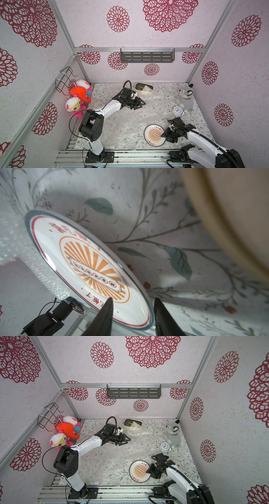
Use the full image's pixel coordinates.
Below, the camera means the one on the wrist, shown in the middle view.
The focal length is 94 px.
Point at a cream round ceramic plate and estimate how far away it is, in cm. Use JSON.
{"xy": [232, 211], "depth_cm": 3.9}
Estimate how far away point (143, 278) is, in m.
0.09
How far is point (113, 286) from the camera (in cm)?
11.9
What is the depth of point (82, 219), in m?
0.08
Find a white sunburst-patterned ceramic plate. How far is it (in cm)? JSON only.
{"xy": [90, 266], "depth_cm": 11.9}
